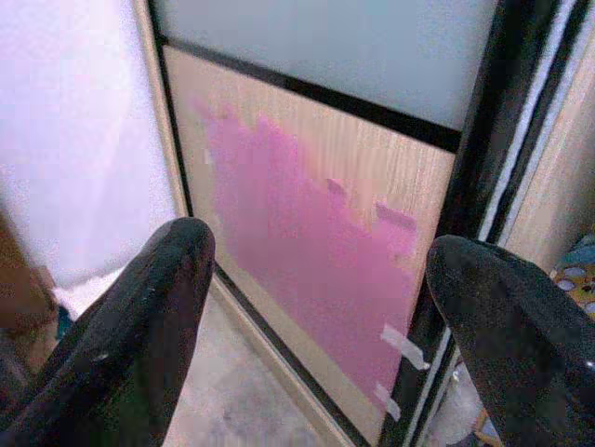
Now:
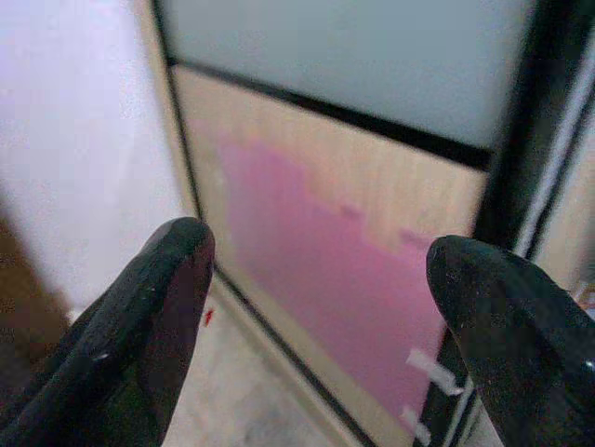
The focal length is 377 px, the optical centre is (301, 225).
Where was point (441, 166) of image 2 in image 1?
[417, 147]
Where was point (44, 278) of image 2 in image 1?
[28, 253]
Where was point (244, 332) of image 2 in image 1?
[227, 314]
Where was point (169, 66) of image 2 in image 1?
[160, 45]
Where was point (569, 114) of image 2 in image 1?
[533, 98]
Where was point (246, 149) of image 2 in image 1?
[235, 130]
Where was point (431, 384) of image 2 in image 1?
[402, 359]
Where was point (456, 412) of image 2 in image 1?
[425, 386]
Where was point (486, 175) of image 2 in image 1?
[454, 156]
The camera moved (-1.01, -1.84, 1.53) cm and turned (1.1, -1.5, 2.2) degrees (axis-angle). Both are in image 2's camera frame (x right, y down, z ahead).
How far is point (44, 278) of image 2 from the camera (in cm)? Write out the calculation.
In image 1: (28, 253)
Lens distortion: small
With the camera's turn undone = (28, 253) rotated by (-1.1, 1.5, -2.2) degrees = (44, 270)
Parallax in y = 270 - 278 = -8 px, too small to triangulate
Depth by eye ≈ 88.8 cm
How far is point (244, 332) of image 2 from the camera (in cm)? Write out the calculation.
In image 1: (227, 314)
Lens distortion: small
With the camera's turn undone = (227, 314) rotated by (-1.1, 1.5, -2.2) degrees = (240, 324)
Parallax in y = 324 - 332 = -8 px, too small to triangulate
Depth by eye ≈ 101.3 cm
